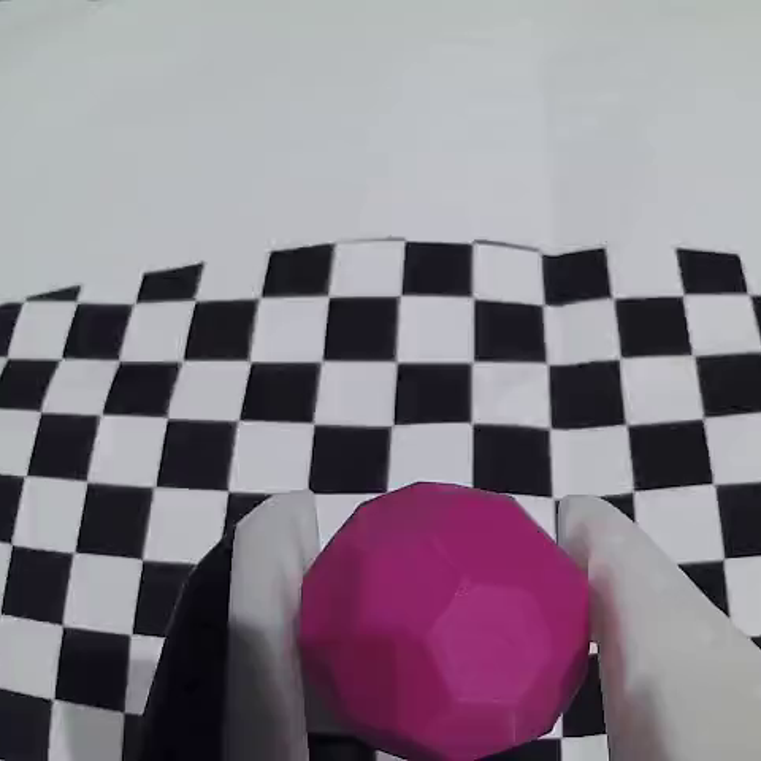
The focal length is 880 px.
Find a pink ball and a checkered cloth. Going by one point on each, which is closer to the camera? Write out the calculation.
Pink ball: at (443, 633), depth ≈ 8.2 cm
Checkered cloth: at (102, 424), depth ≈ 21.6 cm
Depths: 8.2 < 21.6
Closer to the camera: pink ball
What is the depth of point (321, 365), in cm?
22.9
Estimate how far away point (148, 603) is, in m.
0.19
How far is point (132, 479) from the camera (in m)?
0.21
